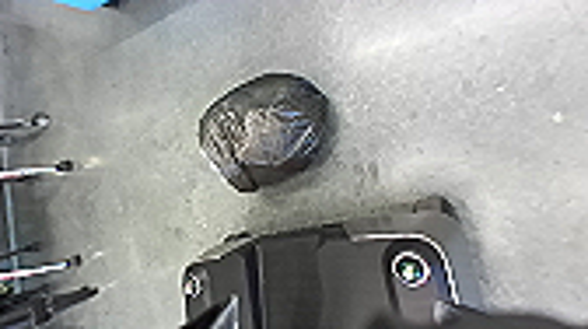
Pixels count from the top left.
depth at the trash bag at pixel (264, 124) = 75.1 centimetres.
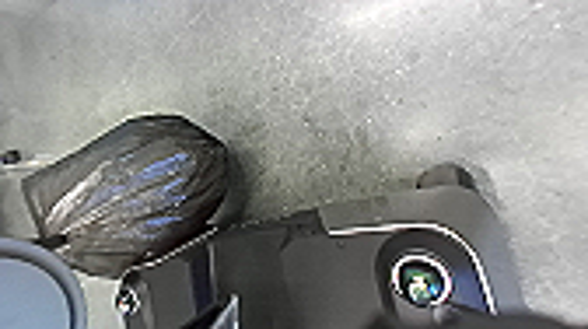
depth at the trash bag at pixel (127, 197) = 54.0 centimetres.
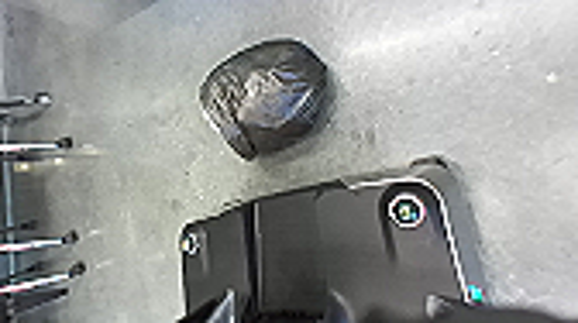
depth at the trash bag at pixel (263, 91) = 76.2 centimetres.
